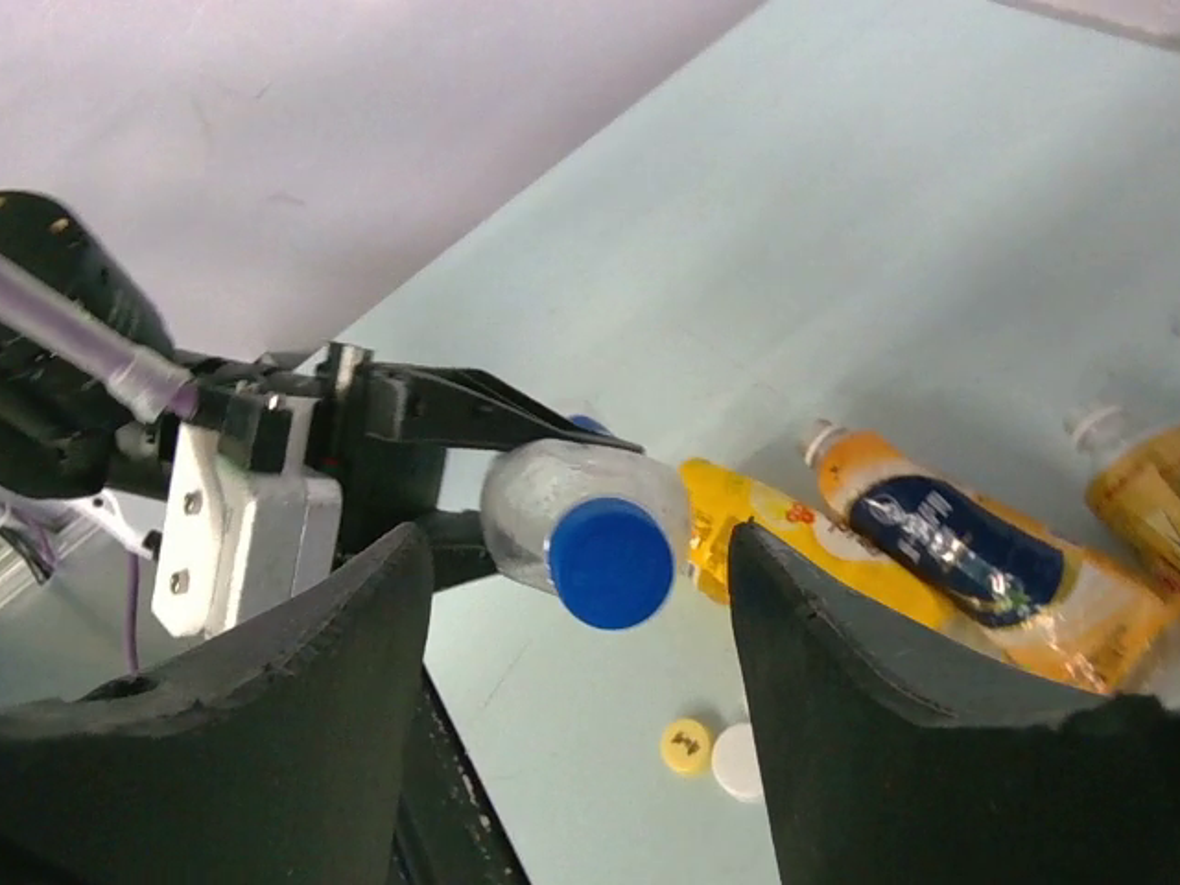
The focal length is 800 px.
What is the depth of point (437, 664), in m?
0.547
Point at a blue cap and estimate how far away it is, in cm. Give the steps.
Location: (609, 552)
Endpoints: (580, 503), (640, 622)
Size in the image = sqrt((640 - 580)^2 + (622 - 503)^2) = 133 px
Actual size: about 3.2 cm
Distance from the camera = focal length * actual size / size in the image = 800 * 3.2 / 133 = 19.2 cm
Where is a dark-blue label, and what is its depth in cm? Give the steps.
Location: (972, 554)
Endpoints: (934, 585), (980, 507)
Size in the image = sqrt((980 - 934)^2 + (585 - 507)^2) = 91 px
Actual size: about 4.6 cm
Distance from the camera = focal length * actual size / size in the image = 800 * 4.6 / 91 = 40.4 cm
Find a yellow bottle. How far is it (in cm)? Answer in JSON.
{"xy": [732, 498], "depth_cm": 46.0}
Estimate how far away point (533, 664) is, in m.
0.521
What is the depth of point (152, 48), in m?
0.617
